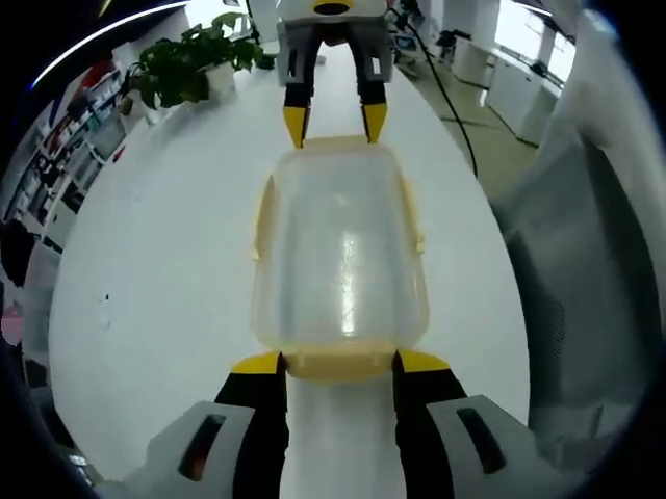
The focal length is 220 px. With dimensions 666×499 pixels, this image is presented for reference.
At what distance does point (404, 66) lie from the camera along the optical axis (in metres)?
2.20

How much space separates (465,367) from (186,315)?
11.44 inches

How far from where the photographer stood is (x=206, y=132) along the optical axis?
0.37 m

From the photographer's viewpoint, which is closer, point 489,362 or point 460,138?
point 489,362

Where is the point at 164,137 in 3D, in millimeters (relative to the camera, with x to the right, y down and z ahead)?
(-480, -312, 408)

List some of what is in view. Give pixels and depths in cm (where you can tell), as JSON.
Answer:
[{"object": "potted plant", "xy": [187, 69]}, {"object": "container", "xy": [339, 251], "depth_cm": 21.2}, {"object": "white tabletop", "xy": [157, 271], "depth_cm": 22.2}]

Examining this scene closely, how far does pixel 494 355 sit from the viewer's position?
0.16m

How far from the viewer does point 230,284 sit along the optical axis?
0.21 meters

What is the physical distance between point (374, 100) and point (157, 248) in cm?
32.8

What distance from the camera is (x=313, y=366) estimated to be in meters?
0.11

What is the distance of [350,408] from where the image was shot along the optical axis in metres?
0.15

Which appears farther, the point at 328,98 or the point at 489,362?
the point at 328,98

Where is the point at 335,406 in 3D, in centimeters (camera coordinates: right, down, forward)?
(-0.2, 13.3, 15.4)

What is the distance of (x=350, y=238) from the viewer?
0.710 ft

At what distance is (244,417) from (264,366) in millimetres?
38

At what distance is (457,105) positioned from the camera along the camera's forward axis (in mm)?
1809

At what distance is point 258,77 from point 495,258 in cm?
78.6

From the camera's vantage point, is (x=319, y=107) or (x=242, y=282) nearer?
(x=242, y=282)
